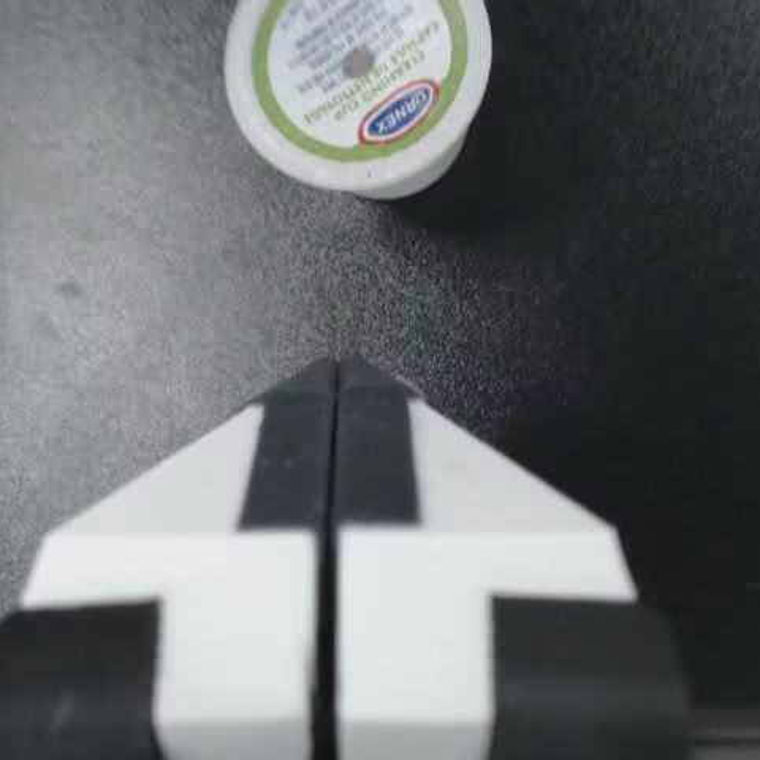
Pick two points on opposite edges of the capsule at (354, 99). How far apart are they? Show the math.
Real size ~ 5.0 cm
Edges: (228, 99), (482, 99)
Size in the image = 482 - 228 = 254 px
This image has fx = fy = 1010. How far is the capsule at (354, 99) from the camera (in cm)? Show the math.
Depth = focal length * real size / size in the image = 1010 * 5.0 / 254 = 19.9 cm
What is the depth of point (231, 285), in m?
0.230
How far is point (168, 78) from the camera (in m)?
0.236
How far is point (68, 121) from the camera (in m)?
0.240
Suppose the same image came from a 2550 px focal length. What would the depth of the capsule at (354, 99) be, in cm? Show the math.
Depth = focal length * real size / size in the image = 2550 * 5.0 / 254 = 50.2 cm
